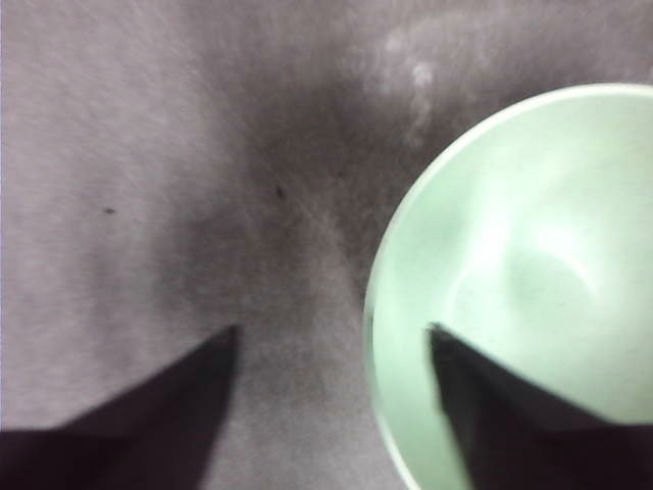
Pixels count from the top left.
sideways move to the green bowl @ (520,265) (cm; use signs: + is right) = 8.2
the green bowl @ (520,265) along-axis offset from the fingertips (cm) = 7.3
